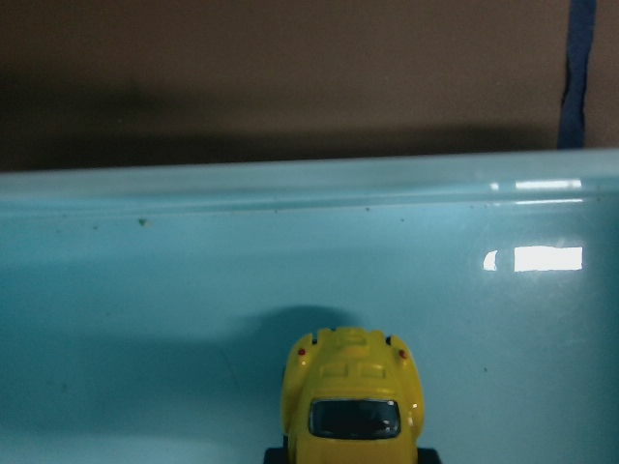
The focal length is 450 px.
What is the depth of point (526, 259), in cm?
17.4
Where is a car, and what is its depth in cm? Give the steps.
Location: (351, 387)
Opposite edges: (281, 395), (422, 395)
Size in pixels = 422 − 281 = 141 px
True size ≈ 4.3 cm
Distance = focal length × true size ÷ size in pixels = 450 × 4.3 ÷ 141 = 13.7 cm
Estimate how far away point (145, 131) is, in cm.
17.2
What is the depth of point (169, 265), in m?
0.174
